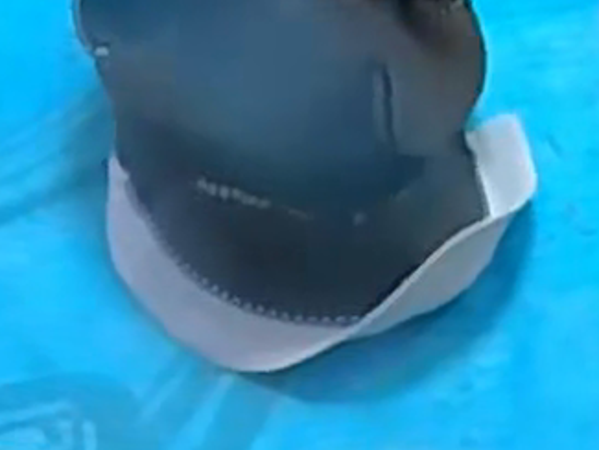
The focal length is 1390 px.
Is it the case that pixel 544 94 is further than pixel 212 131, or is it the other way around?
pixel 544 94

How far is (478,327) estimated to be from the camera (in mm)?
557

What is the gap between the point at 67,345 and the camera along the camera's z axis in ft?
1.838

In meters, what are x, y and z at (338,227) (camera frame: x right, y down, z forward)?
(0.015, 0.001, 0.551)

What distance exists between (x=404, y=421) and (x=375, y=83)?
0.420ft

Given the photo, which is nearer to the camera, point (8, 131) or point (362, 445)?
point (362, 445)

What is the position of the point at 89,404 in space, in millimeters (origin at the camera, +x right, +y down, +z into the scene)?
(-81, 69, 537)

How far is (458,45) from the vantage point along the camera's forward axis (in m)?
0.619

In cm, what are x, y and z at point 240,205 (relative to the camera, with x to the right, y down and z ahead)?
(-2.4, -0.8, 55.8)

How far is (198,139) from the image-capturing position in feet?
1.880

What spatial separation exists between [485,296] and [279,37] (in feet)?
0.442

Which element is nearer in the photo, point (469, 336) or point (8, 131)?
point (469, 336)

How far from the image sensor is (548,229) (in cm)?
59.3

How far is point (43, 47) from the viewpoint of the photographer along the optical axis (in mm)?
708

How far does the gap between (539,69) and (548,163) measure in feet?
0.214

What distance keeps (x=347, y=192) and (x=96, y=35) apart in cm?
13.9

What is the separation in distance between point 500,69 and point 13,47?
0.807 feet

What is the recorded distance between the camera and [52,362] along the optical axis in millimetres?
554

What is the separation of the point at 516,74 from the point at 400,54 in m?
0.105

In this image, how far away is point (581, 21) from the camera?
69.9 centimetres

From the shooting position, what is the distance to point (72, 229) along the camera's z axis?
0.612 meters
